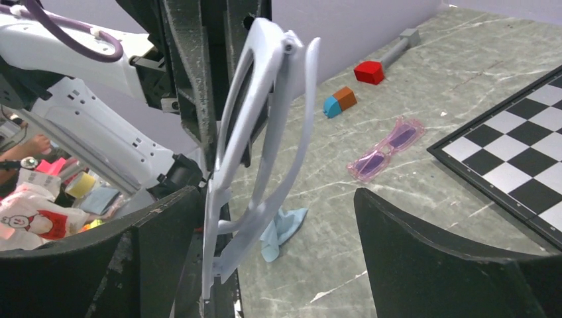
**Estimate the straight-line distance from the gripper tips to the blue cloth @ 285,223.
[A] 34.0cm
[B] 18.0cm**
[A] 34.0cm

